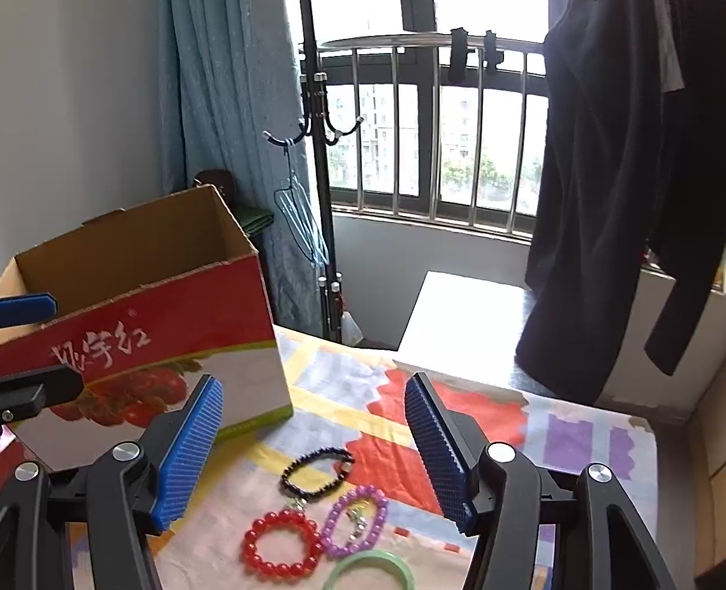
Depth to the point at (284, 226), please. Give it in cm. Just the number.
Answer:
109.6
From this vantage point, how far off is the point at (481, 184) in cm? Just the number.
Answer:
104.3
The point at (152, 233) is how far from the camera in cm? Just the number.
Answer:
41.7
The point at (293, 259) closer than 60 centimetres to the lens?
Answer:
No.
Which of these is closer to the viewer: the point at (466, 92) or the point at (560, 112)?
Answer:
point at (560, 112)
